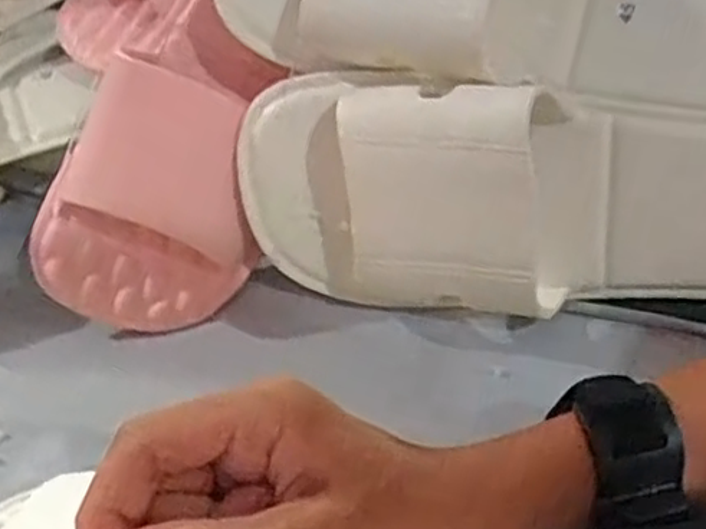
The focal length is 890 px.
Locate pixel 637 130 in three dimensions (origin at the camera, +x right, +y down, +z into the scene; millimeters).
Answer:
(132, -63, 406)

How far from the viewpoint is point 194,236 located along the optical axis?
45.4 cm

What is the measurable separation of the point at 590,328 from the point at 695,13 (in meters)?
0.16

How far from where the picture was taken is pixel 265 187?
1.468 feet

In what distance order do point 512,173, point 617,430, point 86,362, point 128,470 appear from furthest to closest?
point 86,362 > point 512,173 > point 617,430 > point 128,470

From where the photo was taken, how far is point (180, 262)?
0.48m

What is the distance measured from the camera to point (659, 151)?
410 millimetres

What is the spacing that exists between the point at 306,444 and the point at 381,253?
15.1cm

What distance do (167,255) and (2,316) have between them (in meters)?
0.09

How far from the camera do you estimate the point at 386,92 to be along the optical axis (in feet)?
1.34

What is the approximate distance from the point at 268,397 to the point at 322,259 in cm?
17.3

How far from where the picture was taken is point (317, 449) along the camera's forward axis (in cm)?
29.3

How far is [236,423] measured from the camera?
0.29 m

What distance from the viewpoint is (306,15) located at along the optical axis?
417mm

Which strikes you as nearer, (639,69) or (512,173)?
(512,173)

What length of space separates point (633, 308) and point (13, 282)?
325mm

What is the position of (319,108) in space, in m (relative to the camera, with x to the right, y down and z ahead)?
(-0.014, -0.073, 0.431)

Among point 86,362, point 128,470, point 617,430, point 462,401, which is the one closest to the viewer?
point 128,470

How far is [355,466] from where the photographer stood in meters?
0.29

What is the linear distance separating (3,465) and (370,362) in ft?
0.55

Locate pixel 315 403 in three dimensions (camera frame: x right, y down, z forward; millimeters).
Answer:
(-12, 46, 298)

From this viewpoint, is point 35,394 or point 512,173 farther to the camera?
point 35,394

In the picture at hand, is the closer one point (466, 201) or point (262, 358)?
point (466, 201)
